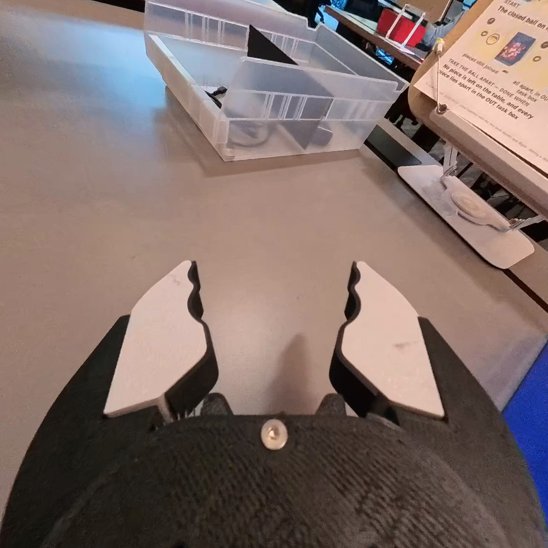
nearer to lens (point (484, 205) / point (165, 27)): Point (165, 27)
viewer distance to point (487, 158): 10.3 inches
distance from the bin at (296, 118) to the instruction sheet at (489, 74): 8.7 inches
